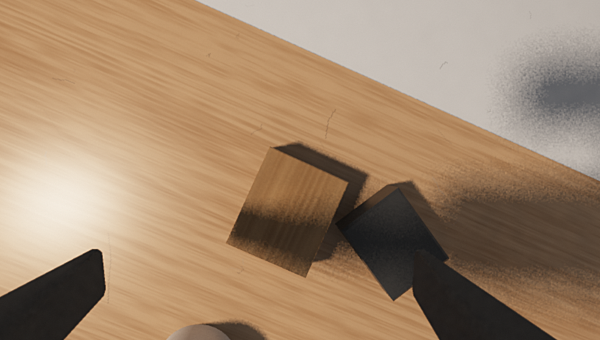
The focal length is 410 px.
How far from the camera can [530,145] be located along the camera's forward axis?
0.22 metres

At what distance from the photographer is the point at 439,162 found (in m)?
0.22

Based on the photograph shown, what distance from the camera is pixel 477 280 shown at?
0.22m

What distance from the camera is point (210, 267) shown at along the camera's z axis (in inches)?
8.28

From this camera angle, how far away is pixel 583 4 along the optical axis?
22.3 centimetres

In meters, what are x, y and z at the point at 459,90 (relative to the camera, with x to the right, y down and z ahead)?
(0.085, -0.043, 0.219)

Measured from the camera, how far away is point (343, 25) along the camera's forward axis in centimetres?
21.4

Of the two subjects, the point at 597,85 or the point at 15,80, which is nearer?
the point at 15,80

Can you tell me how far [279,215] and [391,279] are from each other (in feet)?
0.20

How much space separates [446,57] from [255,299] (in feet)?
0.53

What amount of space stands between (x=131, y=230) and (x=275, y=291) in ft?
0.26

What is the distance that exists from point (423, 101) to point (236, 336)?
0.516ft

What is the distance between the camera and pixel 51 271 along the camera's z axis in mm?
107

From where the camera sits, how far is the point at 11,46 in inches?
7.90

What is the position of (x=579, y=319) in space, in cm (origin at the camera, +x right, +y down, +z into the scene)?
(15.2, 8.2, 22.5)
